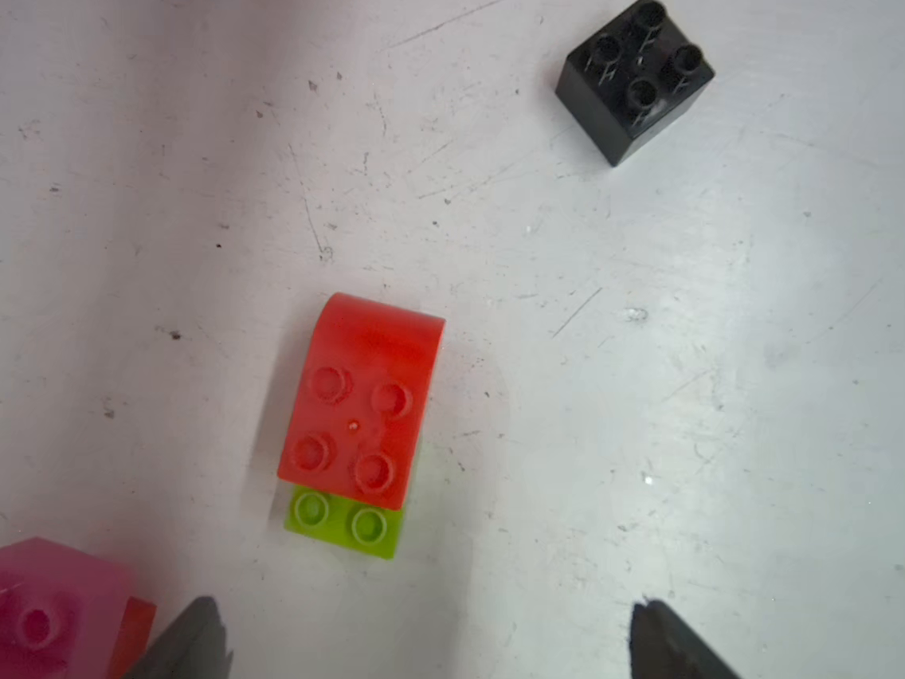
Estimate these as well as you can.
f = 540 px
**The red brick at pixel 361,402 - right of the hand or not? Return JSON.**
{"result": false}

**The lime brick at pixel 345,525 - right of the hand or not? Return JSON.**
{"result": false}

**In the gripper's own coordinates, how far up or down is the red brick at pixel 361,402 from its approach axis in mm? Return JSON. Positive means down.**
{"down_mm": -12}

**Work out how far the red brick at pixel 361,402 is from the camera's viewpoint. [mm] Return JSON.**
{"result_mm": 134}

